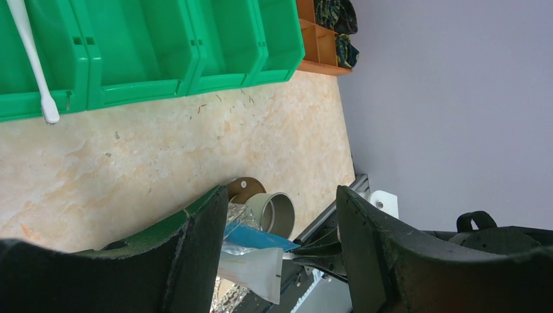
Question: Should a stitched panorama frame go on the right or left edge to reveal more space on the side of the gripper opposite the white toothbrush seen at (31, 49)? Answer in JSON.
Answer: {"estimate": "right"}

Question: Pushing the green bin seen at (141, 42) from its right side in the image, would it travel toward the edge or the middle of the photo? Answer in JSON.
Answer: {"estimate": "the edge"}

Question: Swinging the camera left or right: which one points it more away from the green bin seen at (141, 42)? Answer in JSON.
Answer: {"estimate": "right"}

